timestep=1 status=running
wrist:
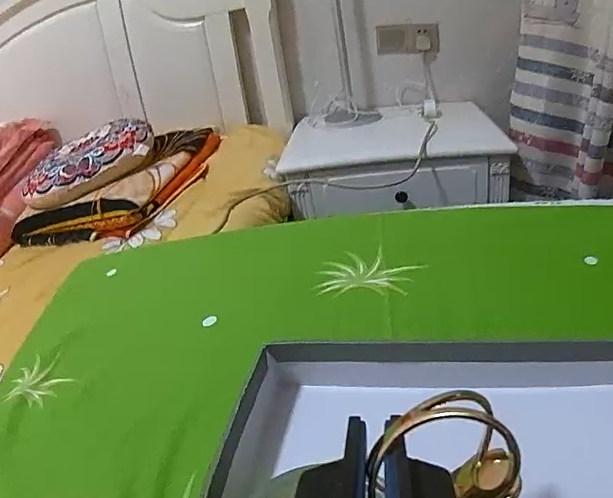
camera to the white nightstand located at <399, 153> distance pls The camera is 0.915 m from the white nightstand located at <399, 153>.
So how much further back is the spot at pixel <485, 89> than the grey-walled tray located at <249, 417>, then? 0.987 m.
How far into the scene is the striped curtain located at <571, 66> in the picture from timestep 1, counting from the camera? It's 0.783 m away.
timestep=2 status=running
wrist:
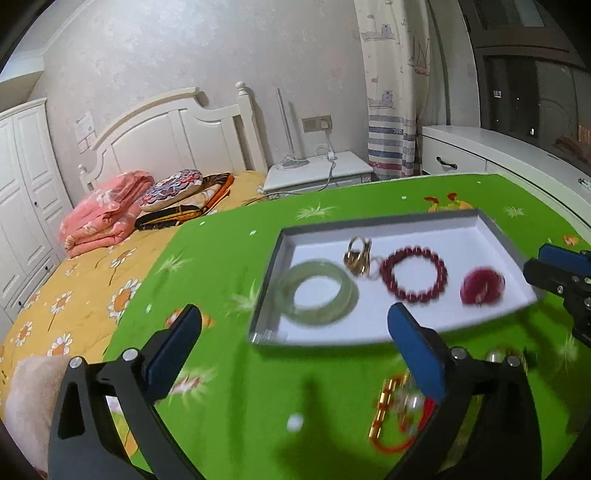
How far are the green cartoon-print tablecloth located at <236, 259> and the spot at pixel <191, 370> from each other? ~0.174 m
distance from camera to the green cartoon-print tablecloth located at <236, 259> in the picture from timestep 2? Estimated at 0.321 m.
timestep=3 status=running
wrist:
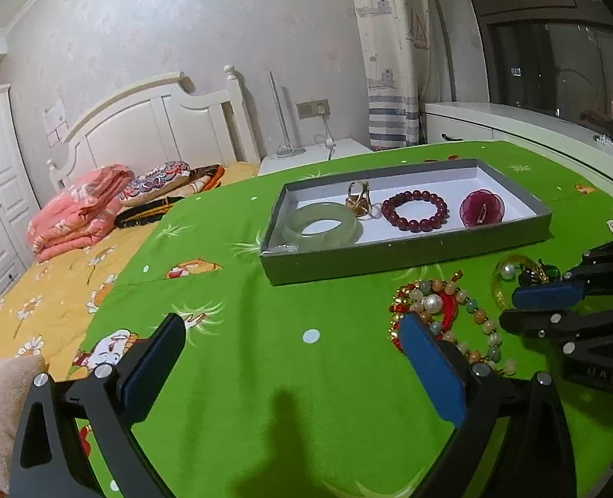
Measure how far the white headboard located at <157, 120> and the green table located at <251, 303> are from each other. Around 1.458 m.
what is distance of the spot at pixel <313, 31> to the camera It's about 1.038 m away.
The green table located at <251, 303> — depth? Around 0.216 m.
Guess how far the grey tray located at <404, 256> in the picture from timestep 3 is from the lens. 0.205 m or so.
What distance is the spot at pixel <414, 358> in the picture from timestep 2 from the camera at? That's 0.076 m.
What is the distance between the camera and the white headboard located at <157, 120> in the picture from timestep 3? Estimated at 1.177 m.
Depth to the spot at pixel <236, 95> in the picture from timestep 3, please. It's 1.162 m away.
